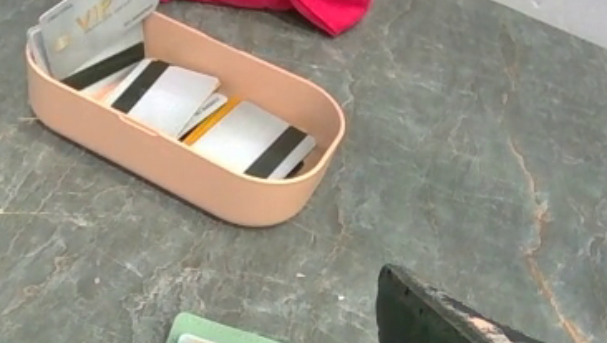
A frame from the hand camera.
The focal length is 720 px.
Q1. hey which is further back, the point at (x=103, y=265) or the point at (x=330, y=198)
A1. the point at (x=330, y=198)

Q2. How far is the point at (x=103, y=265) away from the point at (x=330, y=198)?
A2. 5.8 in

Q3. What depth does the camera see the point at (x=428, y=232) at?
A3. 17.5 in

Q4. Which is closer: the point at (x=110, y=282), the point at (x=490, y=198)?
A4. the point at (x=110, y=282)

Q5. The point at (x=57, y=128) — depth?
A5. 16.0 in

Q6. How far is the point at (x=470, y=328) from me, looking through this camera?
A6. 4.4 in

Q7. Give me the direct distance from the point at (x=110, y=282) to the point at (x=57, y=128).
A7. 4.3 in

